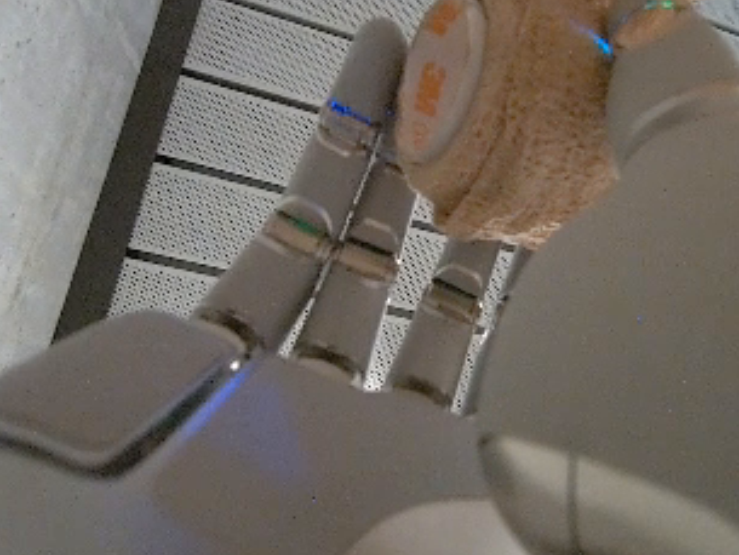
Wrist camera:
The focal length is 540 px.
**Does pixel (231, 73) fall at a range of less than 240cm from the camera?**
Yes.

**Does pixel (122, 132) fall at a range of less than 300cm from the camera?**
Yes.

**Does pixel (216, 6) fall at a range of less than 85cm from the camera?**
No.

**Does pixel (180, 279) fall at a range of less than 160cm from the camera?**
Yes.

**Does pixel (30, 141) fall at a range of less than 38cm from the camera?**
No.

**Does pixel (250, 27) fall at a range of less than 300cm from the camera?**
Yes.

